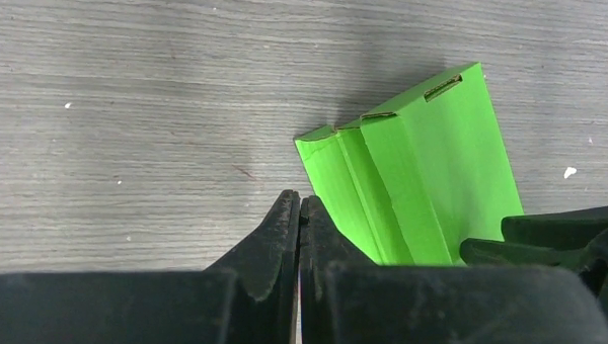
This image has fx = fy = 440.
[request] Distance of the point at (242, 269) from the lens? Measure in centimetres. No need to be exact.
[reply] ~8 centimeters
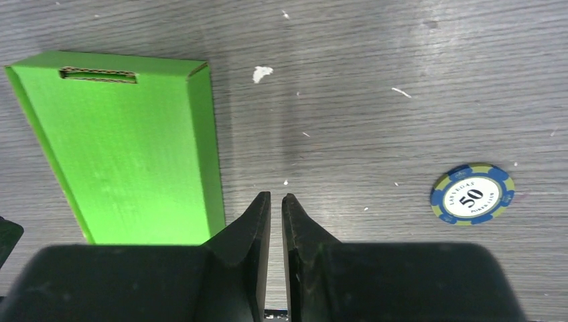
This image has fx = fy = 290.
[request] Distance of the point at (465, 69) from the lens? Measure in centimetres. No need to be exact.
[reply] ~12 centimeters
